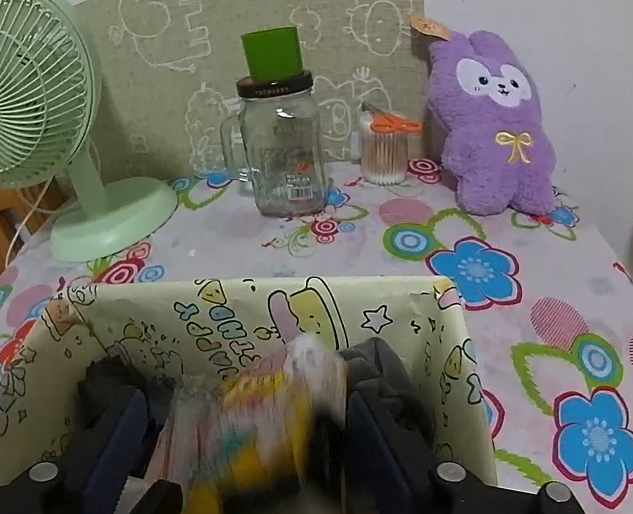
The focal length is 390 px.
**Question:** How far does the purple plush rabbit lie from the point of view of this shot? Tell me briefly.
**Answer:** 35.4 centimetres.

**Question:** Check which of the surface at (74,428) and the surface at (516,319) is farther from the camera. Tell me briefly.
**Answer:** The surface at (516,319) is deeper.

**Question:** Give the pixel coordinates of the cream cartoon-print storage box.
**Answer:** (376,304)

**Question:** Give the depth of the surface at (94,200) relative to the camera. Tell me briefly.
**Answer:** Approximately 40.5 centimetres.

